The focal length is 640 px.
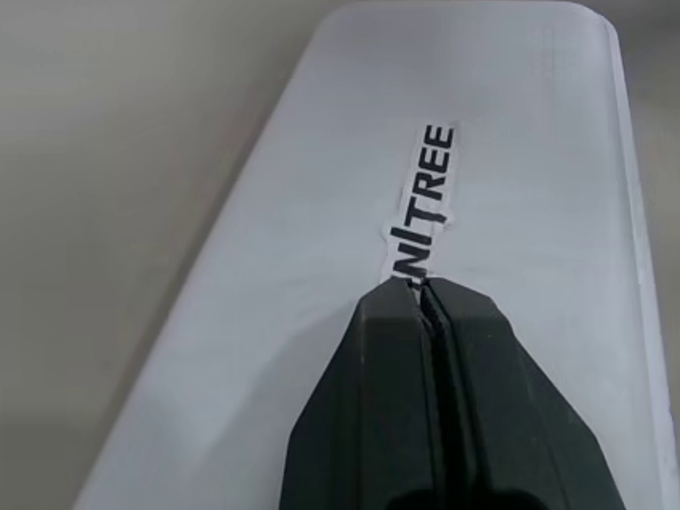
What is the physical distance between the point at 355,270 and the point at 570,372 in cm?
4.0

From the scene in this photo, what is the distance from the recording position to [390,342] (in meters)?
0.070

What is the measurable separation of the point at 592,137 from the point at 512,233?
1.32 inches

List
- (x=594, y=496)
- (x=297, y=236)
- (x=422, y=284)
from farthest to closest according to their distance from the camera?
1. (x=297, y=236)
2. (x=422, y=284)
3. (x=594, y=496)

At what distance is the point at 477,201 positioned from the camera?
120 millimetres

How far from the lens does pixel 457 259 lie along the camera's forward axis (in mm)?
111

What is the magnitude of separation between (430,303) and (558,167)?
0.058m

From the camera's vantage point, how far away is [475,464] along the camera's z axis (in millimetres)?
61

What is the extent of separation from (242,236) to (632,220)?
0.074m

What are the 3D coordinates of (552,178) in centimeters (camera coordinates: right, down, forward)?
(4.2, -1.5, 12.2)

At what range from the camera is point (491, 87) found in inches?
5.59

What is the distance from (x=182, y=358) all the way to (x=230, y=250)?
0.024 m

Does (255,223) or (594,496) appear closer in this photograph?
(594,496)

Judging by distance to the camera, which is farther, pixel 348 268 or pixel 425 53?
pixel 425 53

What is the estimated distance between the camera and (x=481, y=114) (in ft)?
0.446

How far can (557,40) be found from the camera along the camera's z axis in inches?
6.02

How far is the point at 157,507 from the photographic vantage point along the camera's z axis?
0.289ft

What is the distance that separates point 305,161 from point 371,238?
2.7 cm

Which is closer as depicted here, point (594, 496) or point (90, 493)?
point (594, 496)

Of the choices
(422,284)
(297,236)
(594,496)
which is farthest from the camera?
(297,236)

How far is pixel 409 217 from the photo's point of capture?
11.8 cm

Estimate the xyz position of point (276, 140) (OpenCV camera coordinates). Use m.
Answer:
(-0.014, -0.025, 0.140)

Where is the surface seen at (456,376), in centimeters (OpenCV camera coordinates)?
(1.3, 1.3, 6.8)
